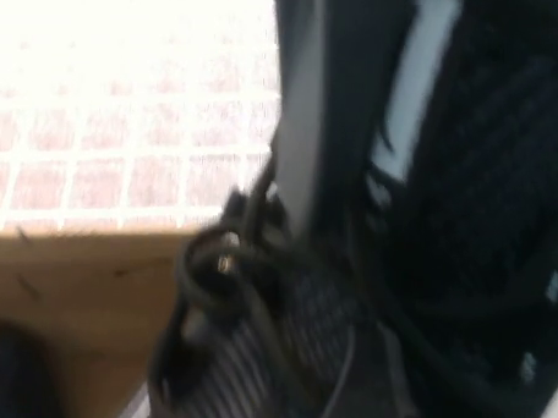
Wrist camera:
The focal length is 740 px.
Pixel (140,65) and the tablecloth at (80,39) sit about 0.060 metres from each other.
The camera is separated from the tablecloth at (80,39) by 0.584 metres.
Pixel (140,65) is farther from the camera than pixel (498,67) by 0.450 metres.
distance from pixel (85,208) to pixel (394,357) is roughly 0.422 metres
